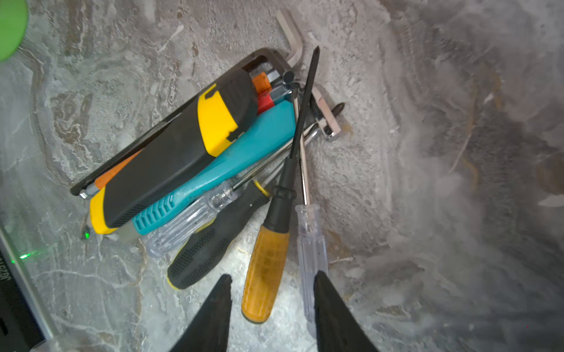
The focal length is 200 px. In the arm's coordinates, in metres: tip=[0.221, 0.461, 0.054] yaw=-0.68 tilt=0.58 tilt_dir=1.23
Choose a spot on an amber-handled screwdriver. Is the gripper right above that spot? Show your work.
Amber-handled screwdriver: pixel (267, 263)
Where the gripper would land: (273, 268)
Offset right in the image ≈ -0.003 m
Offset up in the image ≈ 0.002 m
Image right, in the arm's axes = (cos(yaw), sin(yaw)) = (cos(-0.68), sin(-0.68)) = (0.778, -0.629)
Image up, in the arm's axes = (-sin(yaw), cos(yaw)) = (0.629, 0.778)
Move = offset right × image right + offset up × image up = -0.003 × (0.778, -0.629) + 0.002 × (0.629, 0.778) = (-0.001, 0.003) m
Goal = tip + move = (0.221, 0.461) + (-0.001, 0.003) = (0.220, 0.464) m
Distance to move = √((-0.001)² + 0.003²) = 0.003 m
Lined up (within 0.02 m)? 0.003 < 0.02, so yes
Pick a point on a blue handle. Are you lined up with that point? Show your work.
Blue handle: pixel (271, 131)
Where the gripper would land: (273, 268)
Offset right in the image ≈ -0.003 m
Offset up in the image ≈ 0.079 m
Image right, in the arm's axes = (cos(yaw), sin(yaw)) = (cos(-0.68), sin(-0.68)) = (0.778, -0.629)
Image up, in the arm's axes = (-sin(yaw), cos(yaw)) = (0.629, 0.778)
Move = offset right × image right + offset up × image up = -0.003 × (0.778, -0.629) + 0.079 × (0.629, 0.778) = (0.047, 0.063) m
Goal = tip + move = (0.221, 0.461) + (0.047, 0.063) = (0.268, 0.524) m
Distance to move = √(0.047² + 0.063²) = 0.079 m
Lined up (within 0.02 m)? 0.079 ≥ 0.02, so no
